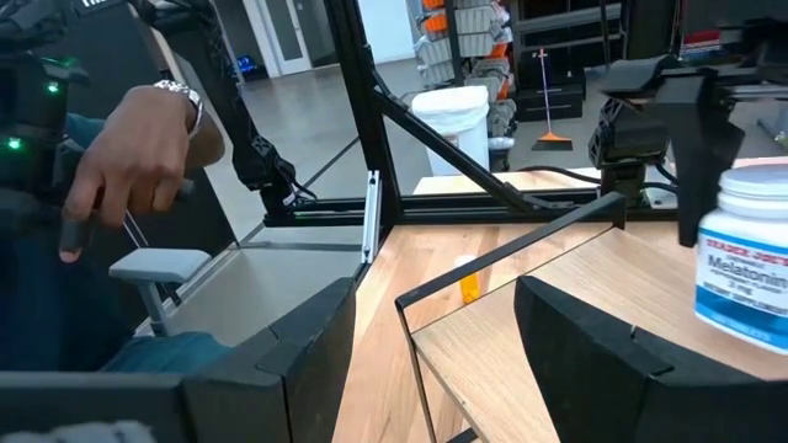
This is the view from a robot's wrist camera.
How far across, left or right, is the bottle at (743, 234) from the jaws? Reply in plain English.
My estimate is 6.0 inches right.
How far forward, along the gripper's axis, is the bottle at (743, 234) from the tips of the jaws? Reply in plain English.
About 2.9 inches, forward only.
